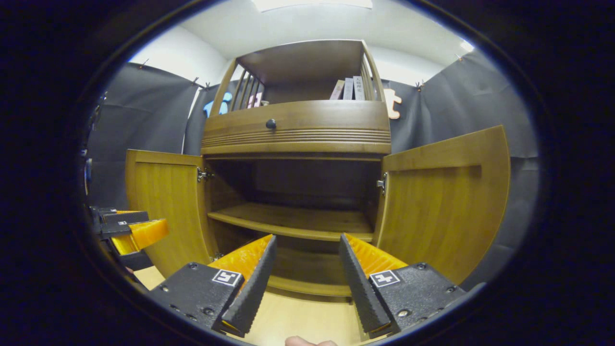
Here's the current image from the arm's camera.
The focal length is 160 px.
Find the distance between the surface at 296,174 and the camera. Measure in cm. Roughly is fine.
65 centimetres from the camera.
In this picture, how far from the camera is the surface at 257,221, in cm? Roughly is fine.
Roughly 43 centimetres from the viewpoint.
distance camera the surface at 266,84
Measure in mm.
That's 781 millimetres.
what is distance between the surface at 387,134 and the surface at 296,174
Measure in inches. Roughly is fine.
It comes to 17 inches.
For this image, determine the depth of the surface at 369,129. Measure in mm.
316 millimetres or so.
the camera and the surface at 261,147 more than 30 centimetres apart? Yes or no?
Yes
